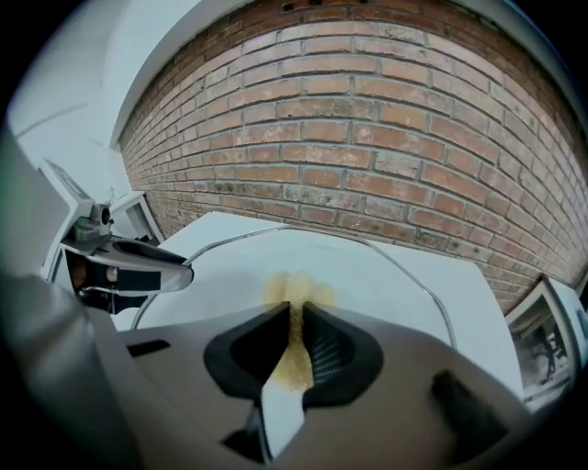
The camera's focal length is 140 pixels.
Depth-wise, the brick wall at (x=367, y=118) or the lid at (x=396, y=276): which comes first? That would be the lid.
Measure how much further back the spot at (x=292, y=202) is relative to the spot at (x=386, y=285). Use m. That's about 0.240 m.
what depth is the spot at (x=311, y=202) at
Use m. 0.409 m.
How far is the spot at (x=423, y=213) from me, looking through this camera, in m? Approximately 0.298 m.
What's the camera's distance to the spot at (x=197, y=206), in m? 0.644 m from the camera.
